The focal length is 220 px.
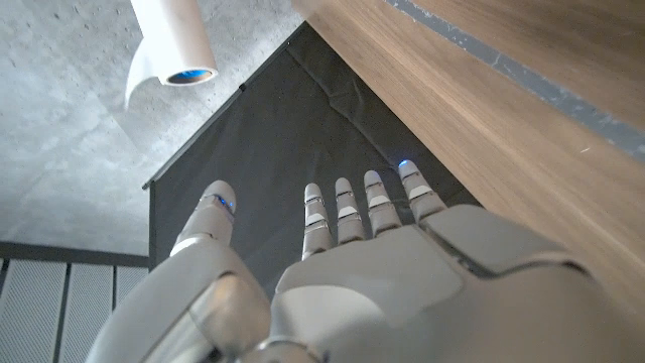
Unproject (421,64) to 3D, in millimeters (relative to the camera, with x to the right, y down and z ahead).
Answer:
(146, -159, 314)

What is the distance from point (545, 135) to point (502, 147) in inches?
2.40

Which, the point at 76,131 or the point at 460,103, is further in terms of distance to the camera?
the point at 76,131

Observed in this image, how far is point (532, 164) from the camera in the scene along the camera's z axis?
23.9 cm

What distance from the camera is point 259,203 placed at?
62.4 cm

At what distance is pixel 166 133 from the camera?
960 mm

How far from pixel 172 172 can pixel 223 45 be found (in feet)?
1.628

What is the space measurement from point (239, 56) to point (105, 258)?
130.1cm

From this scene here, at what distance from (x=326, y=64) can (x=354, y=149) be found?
330 millimetres

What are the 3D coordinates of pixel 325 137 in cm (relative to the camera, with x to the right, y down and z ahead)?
(2.0, -12.4, 60.6)

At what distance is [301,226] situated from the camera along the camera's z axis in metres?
0.533

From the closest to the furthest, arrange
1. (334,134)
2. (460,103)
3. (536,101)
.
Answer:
1. (536,101)
2. (460,103)
3. (334,134)

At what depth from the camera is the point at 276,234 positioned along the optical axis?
1.830 ft

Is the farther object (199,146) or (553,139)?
(199,146)

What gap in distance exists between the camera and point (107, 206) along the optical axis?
1.077m

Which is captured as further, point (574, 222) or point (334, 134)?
point (334, 134)

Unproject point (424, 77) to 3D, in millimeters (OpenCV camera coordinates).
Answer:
(155, -147, 325)

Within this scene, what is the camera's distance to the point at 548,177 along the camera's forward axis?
23.0 centimetres

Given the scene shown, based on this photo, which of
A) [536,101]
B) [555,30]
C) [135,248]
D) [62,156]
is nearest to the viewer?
[555,30]

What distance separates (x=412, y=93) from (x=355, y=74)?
0.298m

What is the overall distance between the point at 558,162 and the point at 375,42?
0.317m

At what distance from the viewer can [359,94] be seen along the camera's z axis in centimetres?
60.7

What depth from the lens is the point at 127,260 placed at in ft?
4.463
